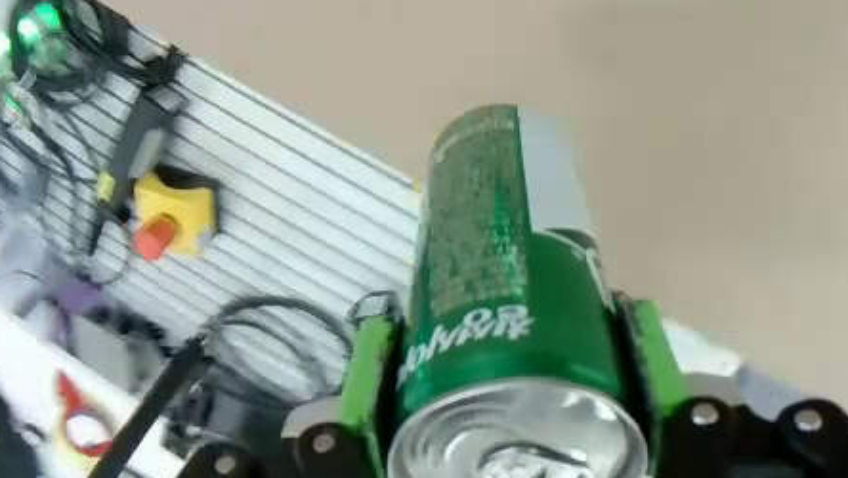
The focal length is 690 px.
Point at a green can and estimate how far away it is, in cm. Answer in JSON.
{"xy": [518, 444], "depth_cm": 11.6}
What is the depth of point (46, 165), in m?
0.70
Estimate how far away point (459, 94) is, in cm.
45.9
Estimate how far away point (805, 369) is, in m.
0.54
